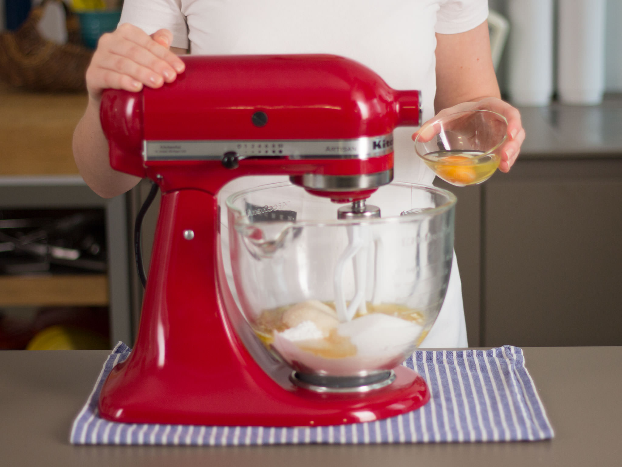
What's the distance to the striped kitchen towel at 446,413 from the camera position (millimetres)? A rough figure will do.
1080 millimeters
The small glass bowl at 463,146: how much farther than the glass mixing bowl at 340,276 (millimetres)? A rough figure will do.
302 millimeters
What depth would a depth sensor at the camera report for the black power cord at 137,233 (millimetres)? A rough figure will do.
1172 millimeters
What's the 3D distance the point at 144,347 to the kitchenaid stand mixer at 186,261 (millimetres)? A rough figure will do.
93 millimeters
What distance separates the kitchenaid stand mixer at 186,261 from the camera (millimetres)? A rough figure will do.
1094 millimeters
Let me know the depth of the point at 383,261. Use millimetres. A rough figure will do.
1034 millimeters
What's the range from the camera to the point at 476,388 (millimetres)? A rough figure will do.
1129 millimeters
